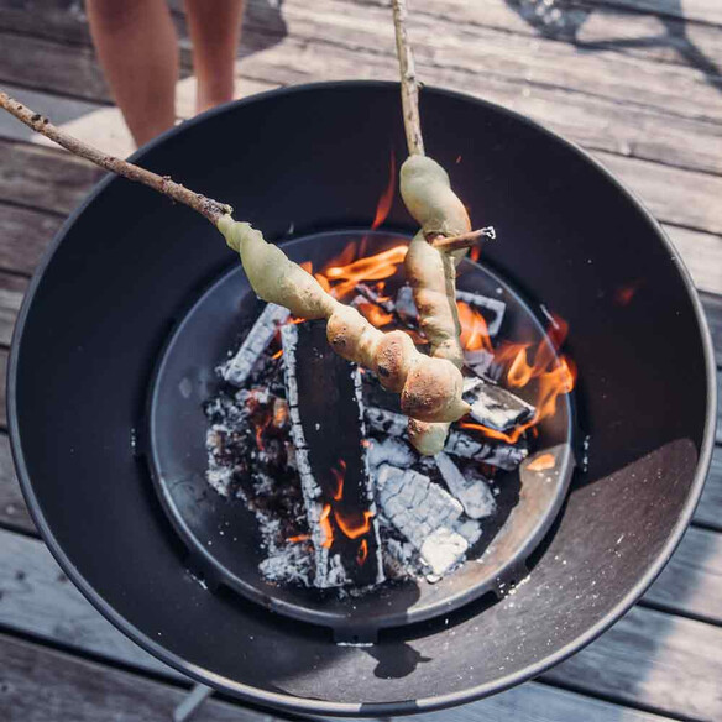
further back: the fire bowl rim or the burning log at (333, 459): The burning log.
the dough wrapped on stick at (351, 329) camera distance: 80 cm.
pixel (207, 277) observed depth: 111 cm.
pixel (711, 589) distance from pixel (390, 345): 54 cm.
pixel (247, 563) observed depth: 101 cm.
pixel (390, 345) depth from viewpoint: 79 cm.
